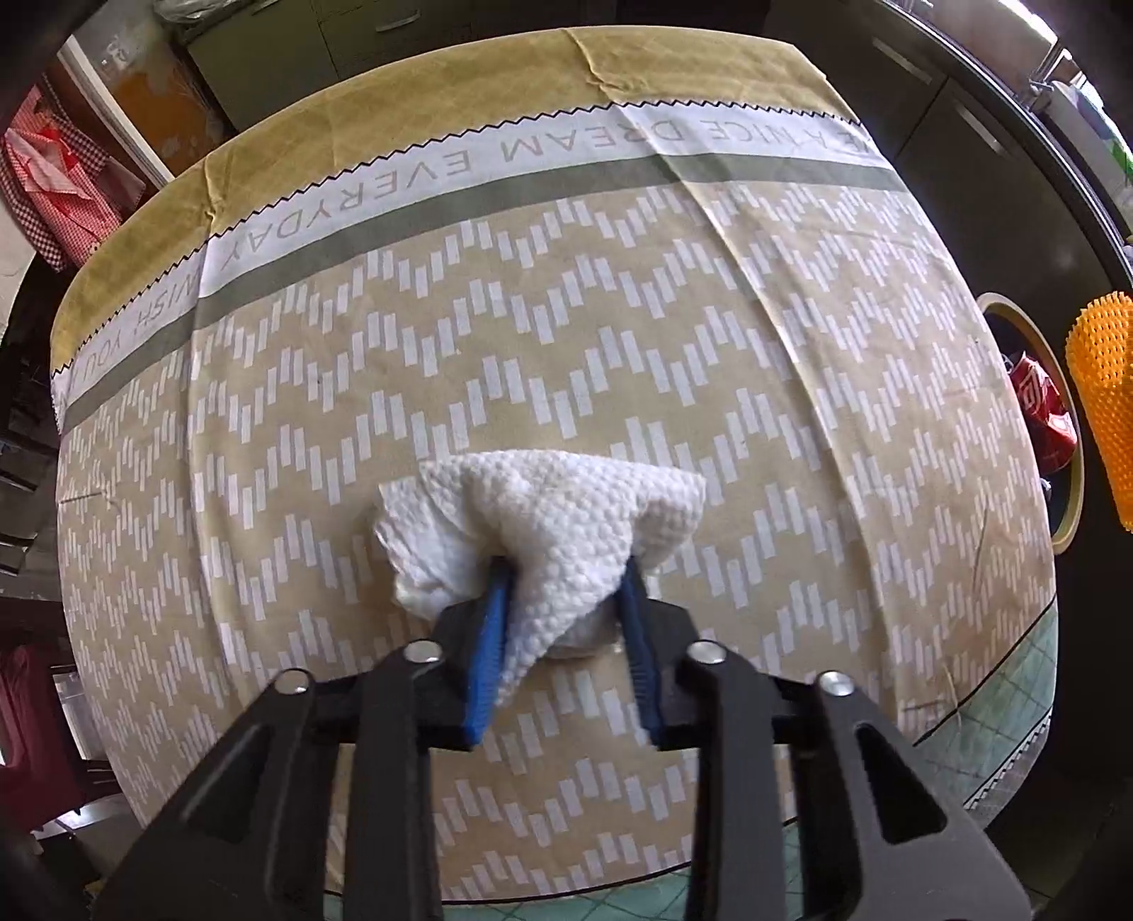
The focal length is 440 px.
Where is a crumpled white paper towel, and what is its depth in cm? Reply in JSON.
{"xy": [546, 511], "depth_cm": 10.7}
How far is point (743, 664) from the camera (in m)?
0.070
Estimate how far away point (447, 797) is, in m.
0.113
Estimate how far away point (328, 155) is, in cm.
17.1
